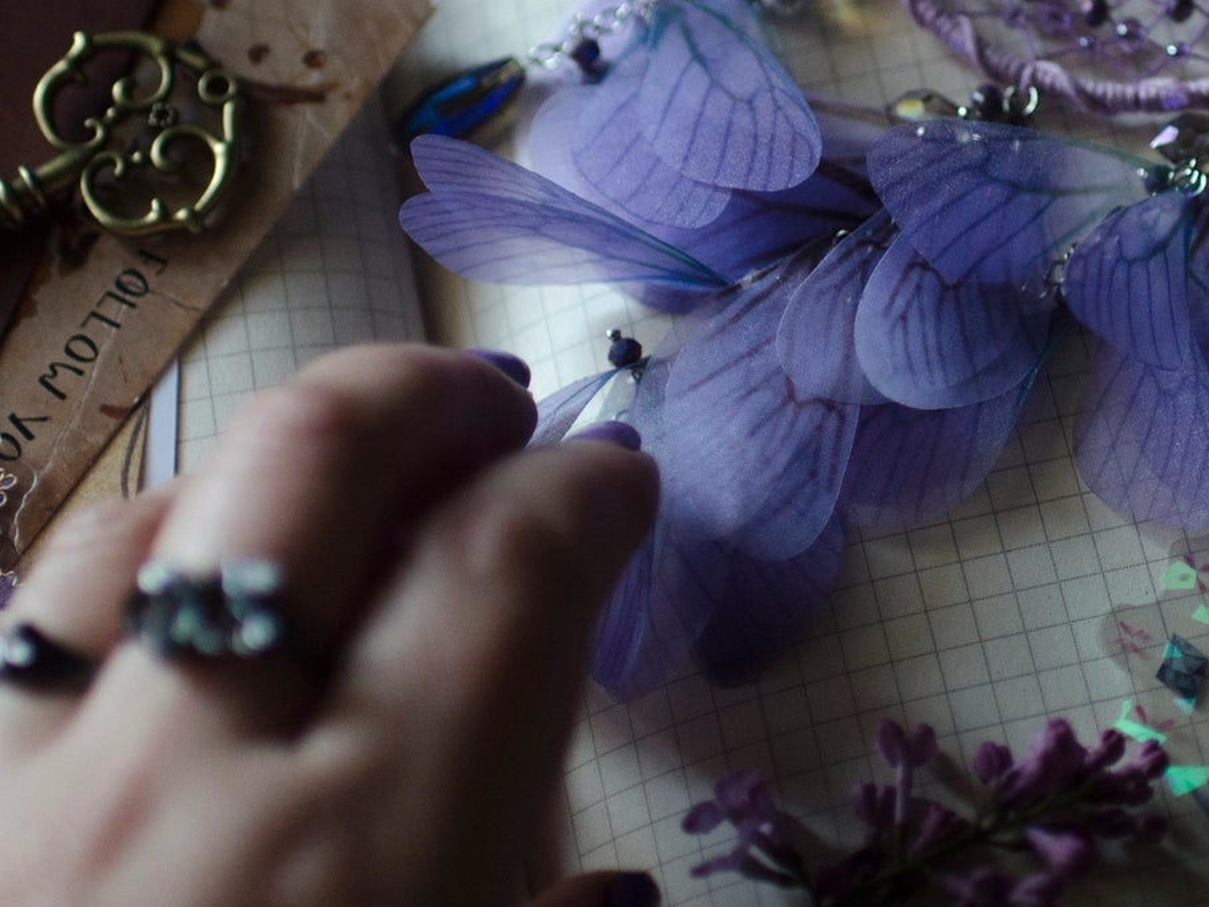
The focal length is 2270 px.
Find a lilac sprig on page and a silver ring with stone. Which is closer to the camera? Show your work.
Lilac sprig on page: pixel (941, 838), depth ≈ 25.2 cm
Silver ring with stone: pixel (0, 665), depth ≈ 21.5 cm
Depths: 21.5 < 25.2
Closer to the camera: silver ring with stone
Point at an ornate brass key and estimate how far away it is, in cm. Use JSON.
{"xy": [83, 166], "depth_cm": 29.3}
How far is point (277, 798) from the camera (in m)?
0.204
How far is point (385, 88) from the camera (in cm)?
31.2
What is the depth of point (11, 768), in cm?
21.1
